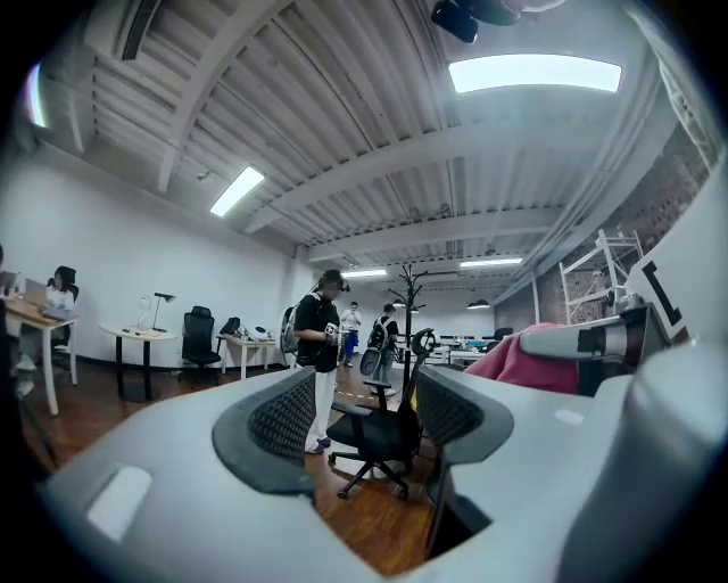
<question>Work out how far the spot at column 261, row 198 is from the distant chair seen at column 381, row 434. [cm] Answer in JSON.</question>
<answer>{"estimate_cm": 325}</answer>
<question>How far are the spot at column 499, row 165 and the spot at column 436, row 325 from each other? [cm] Answer in JSON.</question>
<answer>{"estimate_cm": 410}</answer>
<question>In this image, is the spot at column 438, row 199 over 100cm away from the camera? Answer in JSON.</question>
<answer>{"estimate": true}</answer>
<question>How far does the camera sit from the spot at column 436, row 325? [cm] Answer in JSON.</question>
<answer>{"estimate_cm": 464}</answer>
